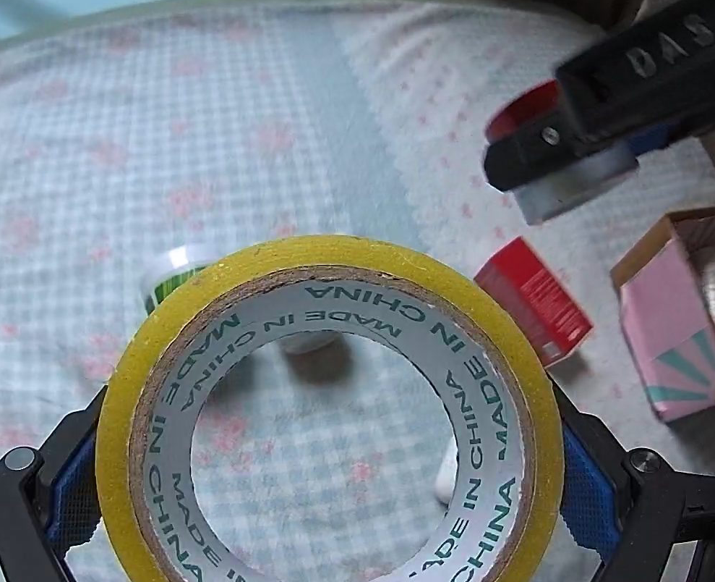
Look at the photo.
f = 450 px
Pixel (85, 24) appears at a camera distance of 17.9 inches.
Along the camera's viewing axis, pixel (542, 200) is 6.0 inches out.
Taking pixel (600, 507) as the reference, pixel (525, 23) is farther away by 21.6 inches.
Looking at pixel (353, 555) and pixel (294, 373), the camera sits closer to pixel (353, 555).
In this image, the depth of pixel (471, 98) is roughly 19.4 inches.
